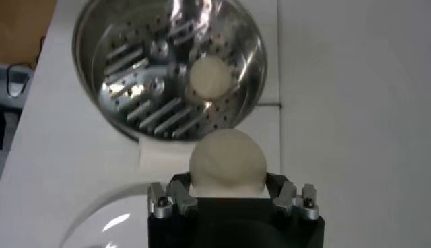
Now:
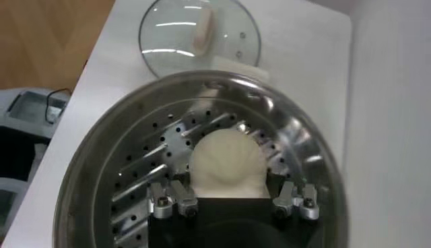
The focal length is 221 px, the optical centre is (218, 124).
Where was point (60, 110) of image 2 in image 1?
[23, 84]
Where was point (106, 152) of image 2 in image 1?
[93, 45]
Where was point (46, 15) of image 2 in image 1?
out of view
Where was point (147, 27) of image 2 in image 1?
out of view
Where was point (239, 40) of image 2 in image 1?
out of view
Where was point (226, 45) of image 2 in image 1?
out of view
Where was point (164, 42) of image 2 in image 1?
out of view
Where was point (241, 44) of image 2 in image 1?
out of view
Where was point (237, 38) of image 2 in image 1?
out of view
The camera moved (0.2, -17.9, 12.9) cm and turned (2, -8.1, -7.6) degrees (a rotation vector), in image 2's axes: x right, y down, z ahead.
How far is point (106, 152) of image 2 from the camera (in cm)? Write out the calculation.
Same point in image 1: (93, 45)
Lens distortion: small
Without the rotation = (93, 45) rotated by (-2, 8.1, 7.6) degrees = (142, 46)
Disparity in y = 46 - 152 = -106 px
Pixels from centre = 46 - 124 = -78 px
Depth = (focal length × move down - pixels from centre × move ahead) / disparity = (221 × (-17.9) - (-78) × 12.9) / (-106) = (-3955.9 - (-1006.2)) / (-106) = -2949.7 / (-106) = 27.8 cm
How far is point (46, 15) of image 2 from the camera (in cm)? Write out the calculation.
Same point in image 1: out of view, so can't triangulate
Depth by eye ≈ 117.4 cm
